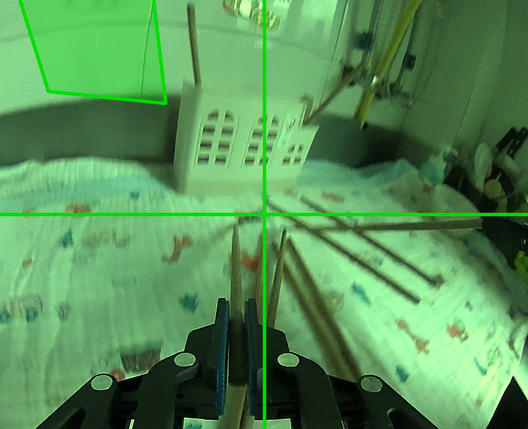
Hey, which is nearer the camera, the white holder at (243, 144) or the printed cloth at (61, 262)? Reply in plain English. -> That would be the printed cloth.
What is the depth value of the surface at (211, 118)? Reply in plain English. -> Somewhere near 29 centimeters.
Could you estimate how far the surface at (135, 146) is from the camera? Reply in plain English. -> Around 35 centimeters.
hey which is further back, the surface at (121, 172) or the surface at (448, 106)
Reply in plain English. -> The surface at (448, 106) lies farther out.
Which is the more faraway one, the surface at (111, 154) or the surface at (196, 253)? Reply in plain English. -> The more distant is the surface at (111, 154).
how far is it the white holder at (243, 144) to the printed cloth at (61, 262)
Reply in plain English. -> Around 25 centimeters, point to point.
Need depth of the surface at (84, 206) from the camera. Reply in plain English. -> 27 centimeters from the camera.
